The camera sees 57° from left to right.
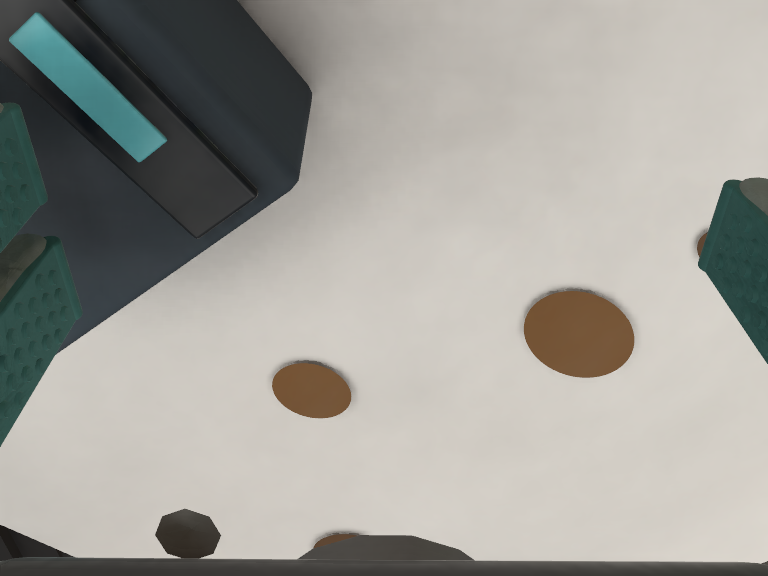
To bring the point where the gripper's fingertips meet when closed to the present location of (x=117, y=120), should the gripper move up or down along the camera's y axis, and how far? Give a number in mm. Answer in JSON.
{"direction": "up", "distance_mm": 19}

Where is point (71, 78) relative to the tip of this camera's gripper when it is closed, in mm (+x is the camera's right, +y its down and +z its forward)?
(-56, -25, -3)

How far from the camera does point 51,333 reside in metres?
0.132

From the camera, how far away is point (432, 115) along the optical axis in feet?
0.628

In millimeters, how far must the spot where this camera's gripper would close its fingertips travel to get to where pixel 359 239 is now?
84

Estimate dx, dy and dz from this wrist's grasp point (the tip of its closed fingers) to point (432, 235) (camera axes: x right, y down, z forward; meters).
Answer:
(0.015, -0.003, 0.083)

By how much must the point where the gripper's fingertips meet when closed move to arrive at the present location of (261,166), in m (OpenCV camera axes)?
(-0.025, -0.012, 0.012)

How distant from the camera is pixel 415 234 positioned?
0.215 metres

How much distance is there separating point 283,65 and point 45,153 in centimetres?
6.0

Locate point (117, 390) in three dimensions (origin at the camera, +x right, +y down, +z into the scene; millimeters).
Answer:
(-94, 36, 253)

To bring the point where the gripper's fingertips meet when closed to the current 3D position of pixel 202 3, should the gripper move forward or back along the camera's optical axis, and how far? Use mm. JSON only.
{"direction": "forward", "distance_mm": 18}

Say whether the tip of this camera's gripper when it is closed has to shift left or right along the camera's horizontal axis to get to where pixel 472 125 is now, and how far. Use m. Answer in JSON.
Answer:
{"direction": "right", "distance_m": 0.024}

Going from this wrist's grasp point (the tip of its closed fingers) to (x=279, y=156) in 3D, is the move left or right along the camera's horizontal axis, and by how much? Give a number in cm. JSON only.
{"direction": "left", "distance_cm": 2.1}

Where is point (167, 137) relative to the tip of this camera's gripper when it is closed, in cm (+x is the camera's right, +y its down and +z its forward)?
(-4.1, -1.6, 0.5)

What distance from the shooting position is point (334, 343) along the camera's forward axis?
24.1 cm

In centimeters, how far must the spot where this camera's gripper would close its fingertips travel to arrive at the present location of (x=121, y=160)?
5.3

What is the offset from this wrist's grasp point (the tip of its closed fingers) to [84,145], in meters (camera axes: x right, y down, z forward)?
(-0.059, -0.015, 0.009)

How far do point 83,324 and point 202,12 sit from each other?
7.7 cm

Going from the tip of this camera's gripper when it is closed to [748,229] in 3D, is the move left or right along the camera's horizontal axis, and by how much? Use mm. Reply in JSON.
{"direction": "right", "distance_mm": 61}

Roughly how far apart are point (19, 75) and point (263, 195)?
1.94 inches
